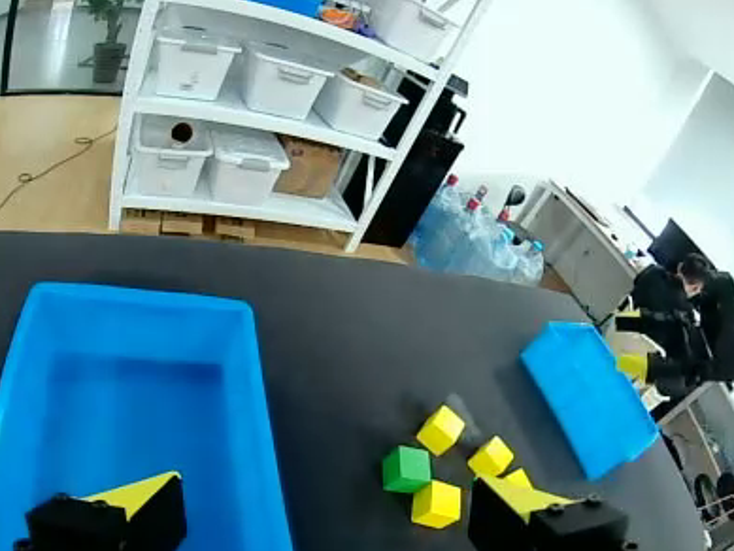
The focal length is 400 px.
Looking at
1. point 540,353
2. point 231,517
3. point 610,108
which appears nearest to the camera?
point 231,517

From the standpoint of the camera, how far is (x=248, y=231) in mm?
1655

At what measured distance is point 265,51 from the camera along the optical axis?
127.1 cm

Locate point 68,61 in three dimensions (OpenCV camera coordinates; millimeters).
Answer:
(-2050, -1682, 1965)

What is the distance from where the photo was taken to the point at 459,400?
0.422 m

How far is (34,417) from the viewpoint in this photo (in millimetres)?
186

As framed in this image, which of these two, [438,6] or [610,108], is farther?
[610,108]

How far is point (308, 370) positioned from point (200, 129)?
136.6 centimetres

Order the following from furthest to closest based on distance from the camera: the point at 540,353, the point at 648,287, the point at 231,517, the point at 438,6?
1. the point at 438,6
2. the point at 648,287
3. the point at 540,353
4. the point at 231,517

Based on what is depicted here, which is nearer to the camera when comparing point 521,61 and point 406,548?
point 406,548

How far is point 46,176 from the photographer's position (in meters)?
1.356

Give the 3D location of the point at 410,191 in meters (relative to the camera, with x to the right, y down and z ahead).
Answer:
(0.216, -0.415, 1.925)

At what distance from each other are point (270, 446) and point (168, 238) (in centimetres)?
29.0

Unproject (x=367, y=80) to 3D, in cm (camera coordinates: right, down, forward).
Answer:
(1.7, -80.2, 148.8)

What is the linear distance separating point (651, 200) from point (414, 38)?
284.3cm

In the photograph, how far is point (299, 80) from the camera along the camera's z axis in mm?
1294

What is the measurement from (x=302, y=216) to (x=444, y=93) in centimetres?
91.0

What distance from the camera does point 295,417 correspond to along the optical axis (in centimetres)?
31.1

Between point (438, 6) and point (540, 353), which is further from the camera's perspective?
point (438, 6)

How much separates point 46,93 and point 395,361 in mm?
3100

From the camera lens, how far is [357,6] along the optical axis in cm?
130.7

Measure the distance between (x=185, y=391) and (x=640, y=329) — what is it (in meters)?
0.502

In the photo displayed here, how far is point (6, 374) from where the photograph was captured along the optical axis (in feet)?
0.502
